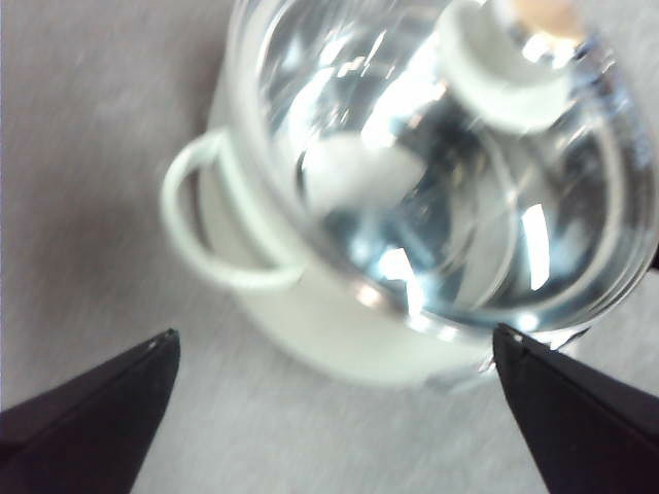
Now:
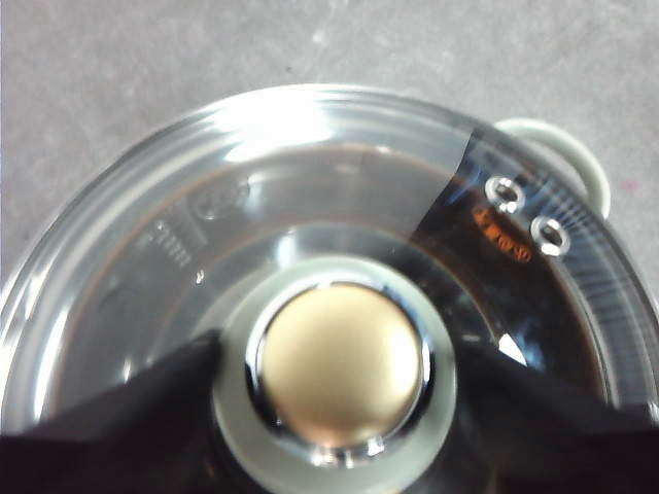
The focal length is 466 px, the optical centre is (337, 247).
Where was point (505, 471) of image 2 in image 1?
on the gripper
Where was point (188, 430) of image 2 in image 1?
on the gripper
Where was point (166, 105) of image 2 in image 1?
out of view
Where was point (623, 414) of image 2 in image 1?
on the gripper
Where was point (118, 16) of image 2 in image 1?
out of view
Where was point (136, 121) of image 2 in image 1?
out of view
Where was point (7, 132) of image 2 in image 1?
out of view
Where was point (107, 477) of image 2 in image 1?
on the gripper
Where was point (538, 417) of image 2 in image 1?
on the gripper
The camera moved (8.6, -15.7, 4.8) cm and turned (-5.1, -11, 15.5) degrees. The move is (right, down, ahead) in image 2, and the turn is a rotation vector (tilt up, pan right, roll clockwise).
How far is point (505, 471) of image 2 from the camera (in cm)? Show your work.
Match in image 1: it moves with the camera, so can't triangulate
Depth: about 10.4 cm
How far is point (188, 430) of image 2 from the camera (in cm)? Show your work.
Match in image 1: it moves with the camera, so can't triangulate
Depth: about 11.0 cm
